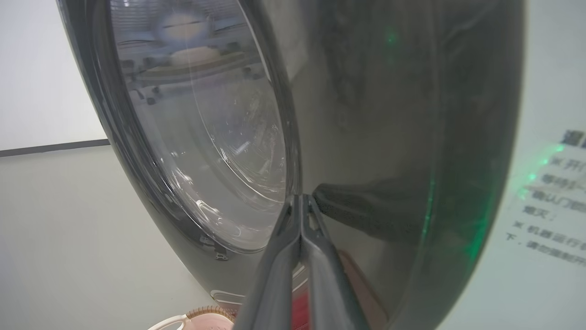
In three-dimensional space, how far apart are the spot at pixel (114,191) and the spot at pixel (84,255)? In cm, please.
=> 29.1 centimetres
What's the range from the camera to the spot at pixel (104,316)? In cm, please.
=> 47.3 centimetres
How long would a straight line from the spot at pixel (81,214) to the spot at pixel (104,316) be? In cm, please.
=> 44.1 centimetres
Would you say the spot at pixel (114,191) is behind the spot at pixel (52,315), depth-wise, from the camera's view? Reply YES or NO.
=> YES
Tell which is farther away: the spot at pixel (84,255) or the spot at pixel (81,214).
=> The spot at pixel (81,214)
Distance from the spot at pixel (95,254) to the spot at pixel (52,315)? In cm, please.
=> 17.6 centimetres
